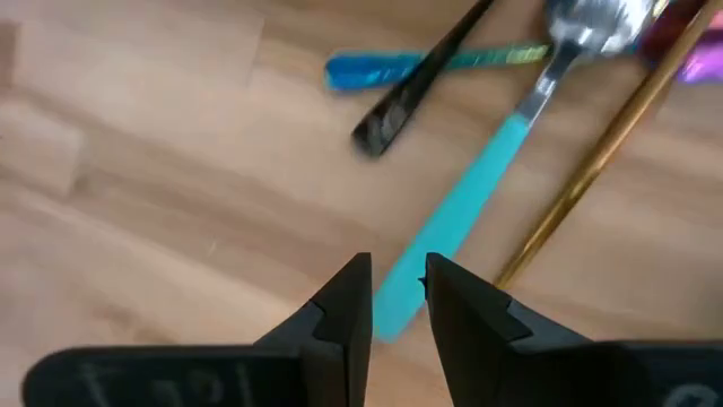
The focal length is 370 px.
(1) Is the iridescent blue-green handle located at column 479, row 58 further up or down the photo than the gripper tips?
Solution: The iridescent blue-green handle located at column 479, row 58 is further up in the photo.
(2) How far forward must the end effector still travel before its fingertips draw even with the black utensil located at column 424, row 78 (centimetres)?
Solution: Depth-wise, along the approach, the black utensil located at column 424, row 78 lies in front of the fingers by 6.8 centimetres.
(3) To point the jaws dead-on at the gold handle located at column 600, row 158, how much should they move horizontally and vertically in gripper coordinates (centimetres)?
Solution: The sideways and vertical offset from the gripper's axis to the gold handle located at column 600, row 158 is 8.1 centimetres right and 2.1 centimetres up.
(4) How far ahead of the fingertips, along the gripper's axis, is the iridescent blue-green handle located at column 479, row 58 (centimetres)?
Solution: Counting only the direction the gripper points, the iridescent blue-green handle located at column 479, row 58 is ahead of the jaw tips by 6.8 centimetres.
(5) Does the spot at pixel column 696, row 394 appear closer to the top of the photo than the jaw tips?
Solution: No.
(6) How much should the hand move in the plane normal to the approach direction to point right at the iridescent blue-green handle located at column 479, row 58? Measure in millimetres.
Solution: The alignment correction needed for the iridescent blue-green handle located at column 479, row 58 in the gripper's own frame is 35 millimetres right and 59 millimetres up.
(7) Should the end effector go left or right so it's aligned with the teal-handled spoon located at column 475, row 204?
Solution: Aligning the TCP with the teal-handled spoon located at column 475, row 204 requires a shift to the right.
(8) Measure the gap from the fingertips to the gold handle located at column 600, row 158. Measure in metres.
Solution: Measured at the fingertips, my distance to the gold handle located at column 600, row 158 is 0.095 metres.
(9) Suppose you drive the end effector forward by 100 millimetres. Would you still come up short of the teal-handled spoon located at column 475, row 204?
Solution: no
